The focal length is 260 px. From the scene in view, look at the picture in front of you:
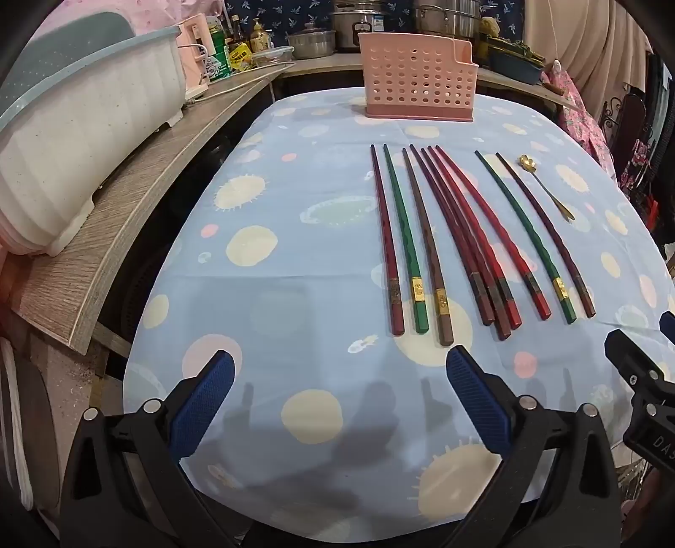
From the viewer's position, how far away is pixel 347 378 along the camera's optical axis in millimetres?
146

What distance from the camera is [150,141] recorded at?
30.0 centimetres

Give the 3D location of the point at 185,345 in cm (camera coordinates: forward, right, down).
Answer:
(16.6, -11.6, 5.5)

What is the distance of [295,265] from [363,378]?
0.329ft

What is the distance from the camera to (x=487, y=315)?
15.3 centimetres

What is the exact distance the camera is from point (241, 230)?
23.1 cm

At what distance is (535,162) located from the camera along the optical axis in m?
0.26

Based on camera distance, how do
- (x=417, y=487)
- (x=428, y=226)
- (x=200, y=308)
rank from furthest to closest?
(x=428, y=226) > (x=200, y=308) > (x=417, y=487)

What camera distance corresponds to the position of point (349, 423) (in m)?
0.13

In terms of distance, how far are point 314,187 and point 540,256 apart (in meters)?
0.23

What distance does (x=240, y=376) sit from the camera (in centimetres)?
15.1

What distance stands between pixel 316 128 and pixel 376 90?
0.12m

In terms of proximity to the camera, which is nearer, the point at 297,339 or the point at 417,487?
the point at 417,487

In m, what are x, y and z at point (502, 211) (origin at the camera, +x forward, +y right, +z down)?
(0.214, 0.161, -0.061)

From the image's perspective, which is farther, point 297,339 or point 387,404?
point 297,339

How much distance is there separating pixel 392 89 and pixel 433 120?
0.273 feet

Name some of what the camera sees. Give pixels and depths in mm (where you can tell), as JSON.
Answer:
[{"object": "white dish rack", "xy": [76, 143]}, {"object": "wooden counter", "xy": [126, 202], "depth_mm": 187}]

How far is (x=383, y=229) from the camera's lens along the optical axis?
0.692 feet
